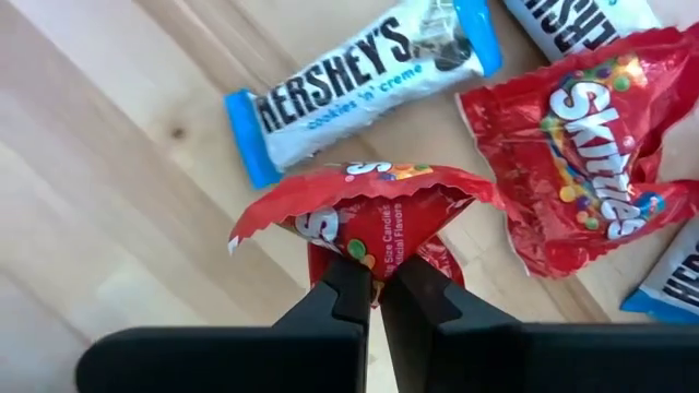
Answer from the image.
Which sits closer to the camera, point [270, 268] or point [549, 219], in this frame?
[A] point [270, 268]
[B] point [549, 219]
[B]
Judge whether point [220, 127] lies more than 0.07 m away from the camera.
[A] No
[B] Yes
[B]
camera to point [603, 86] distance pls
[A] 0.422 m
[B] 0.262 m
[C] 0.101 m
[D] 0.163 m
[C]
Can you tell how far point [356, 269] is from the camera?
[A] 0.081 m
[B] 0.018 m
[C] 0.009 m
[D] 0.038 m
[A]
I want to know how far point [431, 26] is from the camera.
[A] 0.069 m
[B] 0.149 m
[C] 0.047 m
[D] 0.101 m
[D]
